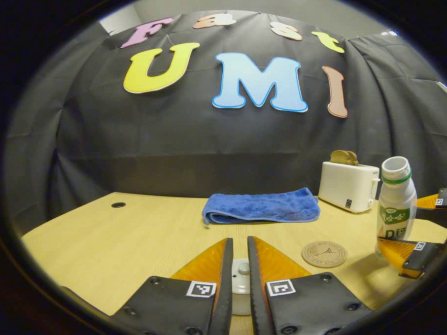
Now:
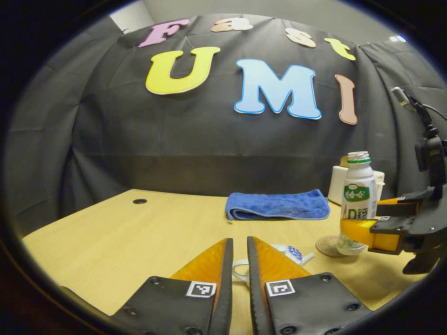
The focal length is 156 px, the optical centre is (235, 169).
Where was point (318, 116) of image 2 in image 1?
[304, 108]
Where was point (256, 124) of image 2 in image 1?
[236, 119]
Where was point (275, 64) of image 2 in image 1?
[257, 57]
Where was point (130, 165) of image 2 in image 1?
[110, 167]
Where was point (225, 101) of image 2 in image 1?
[204, 96]
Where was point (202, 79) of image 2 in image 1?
[179, 75]
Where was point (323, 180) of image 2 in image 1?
[312, 178]
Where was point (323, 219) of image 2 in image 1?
[312, 222]
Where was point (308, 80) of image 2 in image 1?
[293, 71]
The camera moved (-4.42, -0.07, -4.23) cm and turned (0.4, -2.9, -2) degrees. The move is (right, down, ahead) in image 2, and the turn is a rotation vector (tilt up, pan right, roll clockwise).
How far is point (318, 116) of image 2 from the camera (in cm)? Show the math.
In image 1: (304, 108)
Lens distortion: too large to triangulate
Depth ≈ 58.4 cm
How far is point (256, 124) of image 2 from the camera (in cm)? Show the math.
In image 1: (236, 119)
Lens distortion: too large to triangulate
Depth ≈ 60.7 cm
